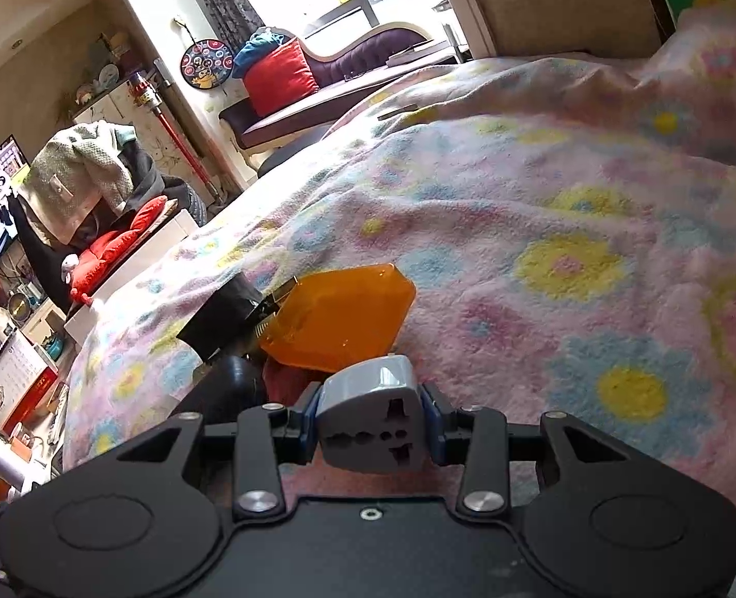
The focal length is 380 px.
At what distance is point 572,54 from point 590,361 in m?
0.592

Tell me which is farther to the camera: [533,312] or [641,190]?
[641,190]

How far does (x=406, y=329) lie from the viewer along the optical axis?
8.11 inches

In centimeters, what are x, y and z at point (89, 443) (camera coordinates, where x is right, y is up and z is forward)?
(-28.8, -14.9, 30.0)

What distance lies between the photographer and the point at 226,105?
2.150 meters

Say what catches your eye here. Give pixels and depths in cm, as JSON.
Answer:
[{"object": "red pillow", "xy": [275, 75], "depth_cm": 184.9}, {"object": "grey plug adapter", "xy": [372, 414], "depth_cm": 10.6}, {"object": "orange box", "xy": [335, 314], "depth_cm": 19.5}, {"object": "brown headboard", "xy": [560, 2], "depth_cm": 44.9}]

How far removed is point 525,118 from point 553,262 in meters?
0.272

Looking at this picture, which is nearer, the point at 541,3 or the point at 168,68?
the point at 541,3

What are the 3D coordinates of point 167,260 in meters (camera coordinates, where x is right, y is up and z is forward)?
(-0.375, 0.071, 0.651)

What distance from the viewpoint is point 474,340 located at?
0.176 metres

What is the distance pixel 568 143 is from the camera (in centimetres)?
28.4

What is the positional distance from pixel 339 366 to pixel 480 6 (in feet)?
2.429

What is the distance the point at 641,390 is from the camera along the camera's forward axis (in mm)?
114

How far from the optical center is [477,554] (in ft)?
0.145

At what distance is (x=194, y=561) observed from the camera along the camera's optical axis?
0.131 feet

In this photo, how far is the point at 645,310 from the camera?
13.6cm

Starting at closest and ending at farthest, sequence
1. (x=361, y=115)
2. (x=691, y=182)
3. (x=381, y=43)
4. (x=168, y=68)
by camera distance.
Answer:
(x=691, y=182) → (x=361, y=115) → (x=381, y=43) → (x=168, y=68)

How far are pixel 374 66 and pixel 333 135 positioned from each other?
1135mm
